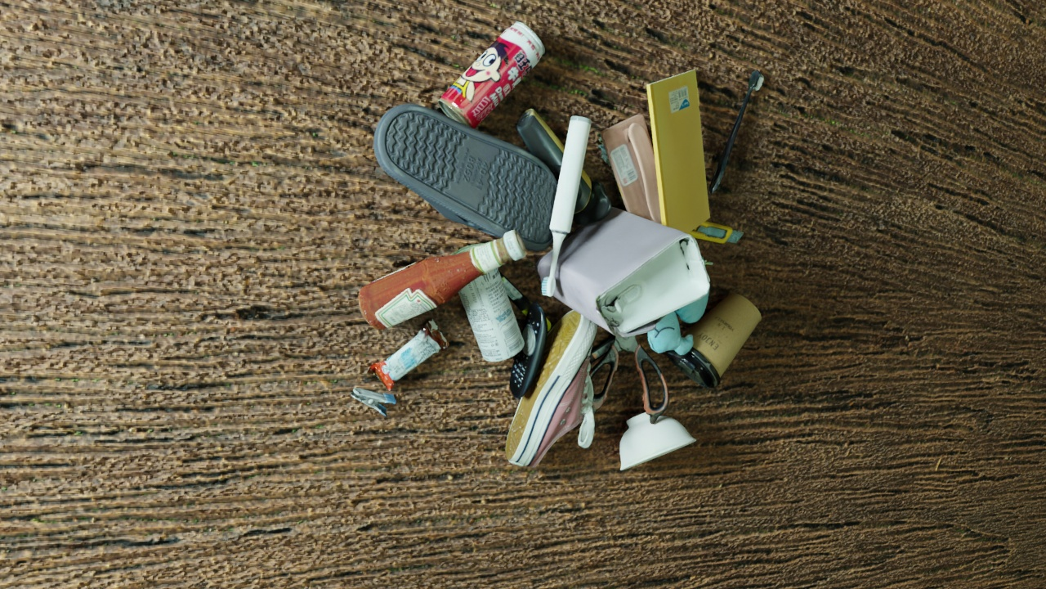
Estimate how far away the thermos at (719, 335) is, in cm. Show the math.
Edge pixels: (753, 304), (686, 375)
Real size parallel to the image plane ≈ 14.3 cm
Size in pixels = √((753 - 686)² + (375 - 304)²) = 98 px
Focal length ≈ 750 px
Distance from the camera = focal length × real size / size in pixels = 750 × 14.3 / 98 = 109.4 cm
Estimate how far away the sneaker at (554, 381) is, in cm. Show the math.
Edge pixels: (590, 320), (523, 466)
Real size parallel to the image plane ≈ 21.6 cm
Size in pixels = √((590 - 523)² + (466 - 320)²) = 161 px
Distance from the camera = focal length × real size / size in pixels = 750 × 21.6 / 161 = 100.6 cm
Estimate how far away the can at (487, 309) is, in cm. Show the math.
Edge pixels: (476, 277), (507, 359)
Real size parallel to the image plane ≈ 11.1 cm
Size in pixels = √((507 - 476)² + (359 - 277)²) = 88 px
Distance from the camera = focal length × real size / size in pixels = 750 × 11.1 / 88 = 94.6 cm
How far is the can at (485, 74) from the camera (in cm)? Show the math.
Edge pixels: (535, 33), (451, 118)
Real size parallel to the image plane ≈ 14.1 cm
Size in pixels = √((535 - 451)² + (118 - 33)²) = 120 px
Distance from the camera = focal length × real size / size in pixels = 750 × 14.1 / 120 = 88.1 cm
